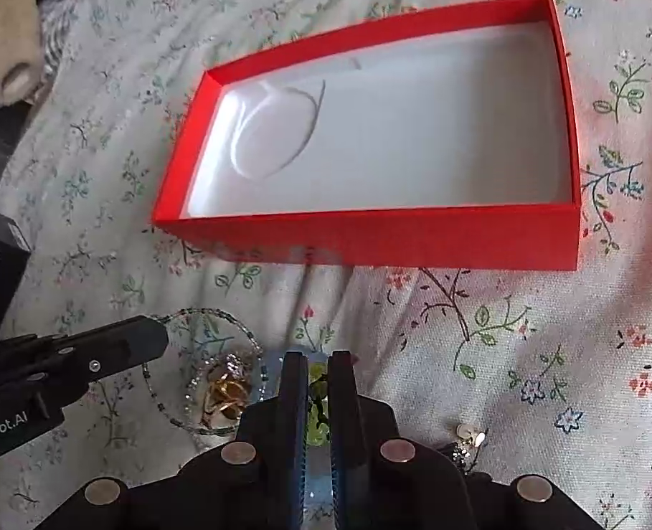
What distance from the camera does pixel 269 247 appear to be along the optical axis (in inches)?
7.73

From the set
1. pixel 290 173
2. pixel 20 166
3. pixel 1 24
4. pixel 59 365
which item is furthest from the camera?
pixel 1 24

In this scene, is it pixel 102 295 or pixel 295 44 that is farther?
pixel 102 295

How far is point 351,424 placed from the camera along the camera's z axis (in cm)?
8.4

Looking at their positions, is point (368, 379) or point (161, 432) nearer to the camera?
point (368, 379)

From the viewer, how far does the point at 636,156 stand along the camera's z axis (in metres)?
0.151

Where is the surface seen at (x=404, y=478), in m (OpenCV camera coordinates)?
(0.013, 0.036, 0.068)

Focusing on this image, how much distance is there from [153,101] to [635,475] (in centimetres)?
39.3

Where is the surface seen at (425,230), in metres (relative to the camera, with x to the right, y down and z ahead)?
(0.033, -0.011, 0.142)

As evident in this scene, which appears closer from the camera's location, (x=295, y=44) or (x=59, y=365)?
(x=59, y=365)

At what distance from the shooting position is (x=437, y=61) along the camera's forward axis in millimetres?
165

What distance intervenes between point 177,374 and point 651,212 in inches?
9.60

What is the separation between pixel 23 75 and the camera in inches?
25.37

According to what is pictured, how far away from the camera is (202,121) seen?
21.6 cm

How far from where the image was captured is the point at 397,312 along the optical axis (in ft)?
0.588

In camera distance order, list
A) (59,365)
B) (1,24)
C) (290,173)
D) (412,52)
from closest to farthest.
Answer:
(59,365), (412,52), (290,173), (1,24)

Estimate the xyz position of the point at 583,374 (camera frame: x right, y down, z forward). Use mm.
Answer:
(93, 40, 136)

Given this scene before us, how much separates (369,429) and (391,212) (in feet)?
0.234

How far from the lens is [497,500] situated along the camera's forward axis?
2.58 inches

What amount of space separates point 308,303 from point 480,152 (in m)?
0.106

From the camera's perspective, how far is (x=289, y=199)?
18.6 centimetres

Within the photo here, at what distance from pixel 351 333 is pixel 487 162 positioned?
9.3 cm

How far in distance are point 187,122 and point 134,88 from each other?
199 millimetres
